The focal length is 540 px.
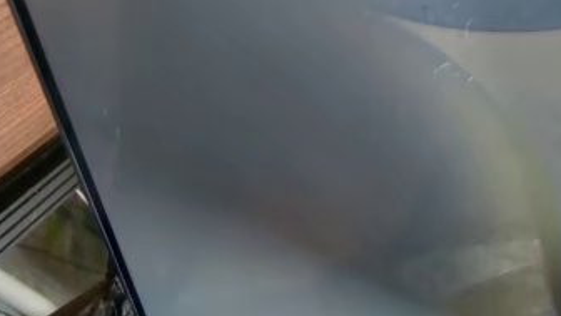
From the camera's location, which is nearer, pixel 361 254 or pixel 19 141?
pixel 361 254

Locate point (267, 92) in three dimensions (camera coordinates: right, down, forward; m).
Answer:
(-0.001, -0.008, 0.067)

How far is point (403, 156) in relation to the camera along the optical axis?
2.73 inches

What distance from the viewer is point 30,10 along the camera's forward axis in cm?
6.6

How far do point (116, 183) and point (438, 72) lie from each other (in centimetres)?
4.7

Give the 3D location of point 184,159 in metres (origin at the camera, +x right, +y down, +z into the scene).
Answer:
(-0.012, 0.000, 0.076)

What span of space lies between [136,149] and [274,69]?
2.3 centimetres

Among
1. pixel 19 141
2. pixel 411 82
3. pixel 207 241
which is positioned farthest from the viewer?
pixel 19 141

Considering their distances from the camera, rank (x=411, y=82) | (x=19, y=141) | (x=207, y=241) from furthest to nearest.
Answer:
1. (x=19, y=141)
2. (x=207, y=241)
3. (x=411, y=82)

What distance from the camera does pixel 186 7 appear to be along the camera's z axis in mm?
62

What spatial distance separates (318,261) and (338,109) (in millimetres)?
27

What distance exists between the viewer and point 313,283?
0.285ft

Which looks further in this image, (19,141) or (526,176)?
(19,141)

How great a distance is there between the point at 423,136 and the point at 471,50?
13 millimetres

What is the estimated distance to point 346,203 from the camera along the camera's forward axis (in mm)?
76

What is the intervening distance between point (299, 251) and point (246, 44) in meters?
0.03

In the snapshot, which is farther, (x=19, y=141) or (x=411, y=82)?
(x=19, y=141)

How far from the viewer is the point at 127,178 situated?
0.08m

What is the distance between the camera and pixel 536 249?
0.07 m

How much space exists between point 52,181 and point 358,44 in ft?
1.27

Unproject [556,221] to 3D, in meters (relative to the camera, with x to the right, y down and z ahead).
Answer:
(0.038, 0.009, 0.071)

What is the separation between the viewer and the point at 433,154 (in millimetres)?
68

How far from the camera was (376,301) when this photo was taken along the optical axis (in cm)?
8.7
